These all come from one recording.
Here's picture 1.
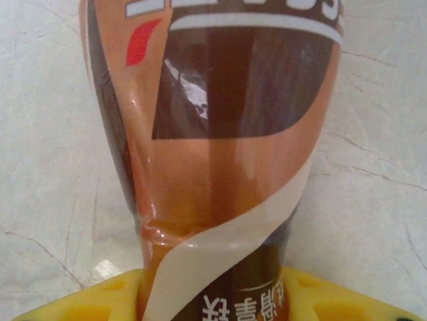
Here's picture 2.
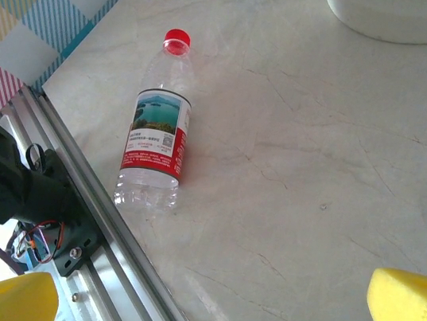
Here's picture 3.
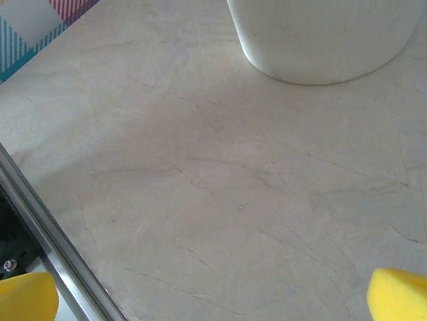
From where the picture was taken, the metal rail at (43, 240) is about 37.7 cm away.
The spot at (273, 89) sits 39.8 cm from the camera.
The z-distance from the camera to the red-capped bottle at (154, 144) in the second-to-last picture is 30.8 cm.
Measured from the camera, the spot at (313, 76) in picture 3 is 37.3 cm away.
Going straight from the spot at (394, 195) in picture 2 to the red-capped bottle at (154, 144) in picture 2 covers 21.6 cm.
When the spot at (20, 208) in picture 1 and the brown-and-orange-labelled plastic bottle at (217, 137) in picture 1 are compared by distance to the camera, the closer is the brown-and-orange-labelled plastic bottle at (217, 137) in picture 1.
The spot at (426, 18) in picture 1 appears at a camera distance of 9.5 cm.
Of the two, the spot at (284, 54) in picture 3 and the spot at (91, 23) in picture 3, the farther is the spot at (91, 23) in picture 3.
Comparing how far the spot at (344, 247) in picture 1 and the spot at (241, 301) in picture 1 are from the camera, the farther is the spot at (344, 247) in picture 1.
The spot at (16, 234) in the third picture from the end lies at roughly 10.9 cm from the camera.
